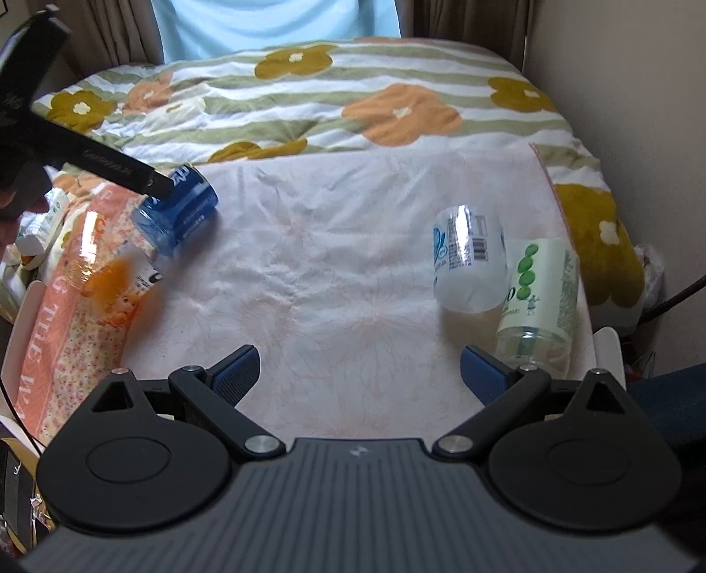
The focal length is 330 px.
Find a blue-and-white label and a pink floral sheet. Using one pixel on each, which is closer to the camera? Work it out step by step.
Blue-and-white label: pixel (470, 260), depth ≈ 23.1 cm
Pink floral sheet: pixel (336, 273), depth ≈ 29.9 cm
Comparison: 23.1 < 29.9
Closer to the camera: blue-and-white label
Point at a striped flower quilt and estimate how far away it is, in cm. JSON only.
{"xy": [309, 102], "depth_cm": 78.3}
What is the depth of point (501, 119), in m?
0.698
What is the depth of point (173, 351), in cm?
26.4
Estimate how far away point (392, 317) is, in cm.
27.4
